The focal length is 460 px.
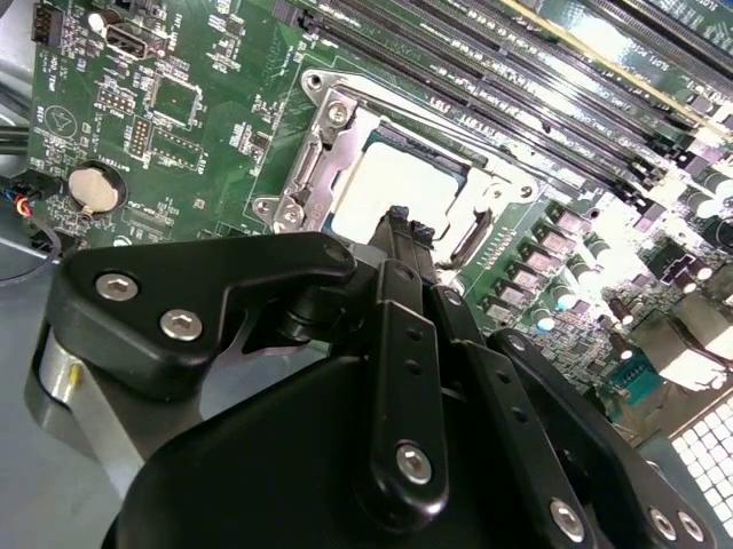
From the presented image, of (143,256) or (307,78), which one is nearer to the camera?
(143,256)

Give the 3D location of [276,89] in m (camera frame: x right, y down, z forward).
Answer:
(-0.033, -0.068, 0.168)

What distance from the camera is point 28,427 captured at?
0.147m

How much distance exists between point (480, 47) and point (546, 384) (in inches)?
4.54

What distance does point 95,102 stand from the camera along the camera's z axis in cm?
17.3

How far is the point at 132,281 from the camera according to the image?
0.074m

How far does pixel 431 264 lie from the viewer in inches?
5.46

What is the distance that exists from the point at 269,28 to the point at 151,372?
0.135 meters

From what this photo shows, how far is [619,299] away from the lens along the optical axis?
0.211 metres

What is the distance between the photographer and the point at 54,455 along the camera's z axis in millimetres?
144

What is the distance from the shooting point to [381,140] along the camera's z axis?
6.77 inches

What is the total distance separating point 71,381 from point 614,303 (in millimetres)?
214

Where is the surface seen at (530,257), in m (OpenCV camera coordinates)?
(0.071, -0.006, 0.195)

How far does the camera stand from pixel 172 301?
74mm

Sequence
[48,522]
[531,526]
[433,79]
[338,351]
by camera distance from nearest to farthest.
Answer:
1. [531,526]
2. [338,351]
3. [48,522]
4. [433,79]

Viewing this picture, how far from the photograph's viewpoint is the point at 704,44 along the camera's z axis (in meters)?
0.152

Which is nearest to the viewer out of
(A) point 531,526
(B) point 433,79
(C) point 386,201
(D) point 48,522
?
(A) point 531,526

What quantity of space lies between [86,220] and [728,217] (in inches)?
10.76

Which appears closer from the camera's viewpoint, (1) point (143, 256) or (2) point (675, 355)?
(1) point (143, 256)

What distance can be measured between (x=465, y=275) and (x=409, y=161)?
2.48 inches

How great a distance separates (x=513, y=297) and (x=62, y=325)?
178 millimetres

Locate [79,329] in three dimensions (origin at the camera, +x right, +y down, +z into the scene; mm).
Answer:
(-42, 9, 67)

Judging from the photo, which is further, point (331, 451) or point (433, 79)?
point (433, 79)
